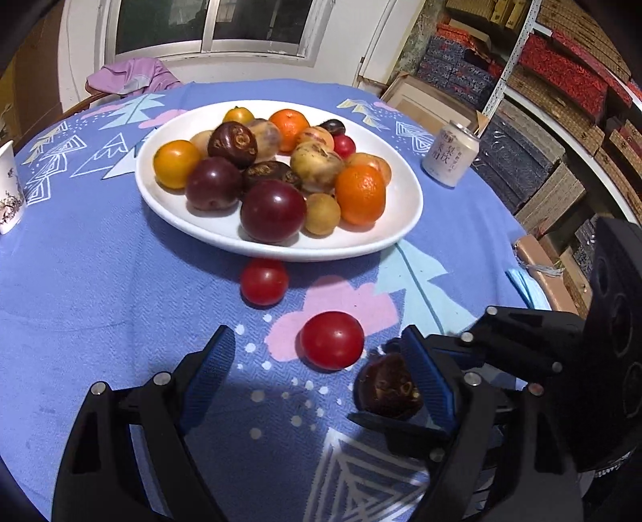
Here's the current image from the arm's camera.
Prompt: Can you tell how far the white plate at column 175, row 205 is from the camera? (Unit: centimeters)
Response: 15.3 centimeters.

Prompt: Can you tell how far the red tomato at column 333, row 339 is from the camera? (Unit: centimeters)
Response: 11.4 centimeters.

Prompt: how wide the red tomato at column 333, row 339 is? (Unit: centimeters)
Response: 3.1 centimeters.

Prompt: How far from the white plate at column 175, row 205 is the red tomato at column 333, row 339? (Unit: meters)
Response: 0.140 meters.

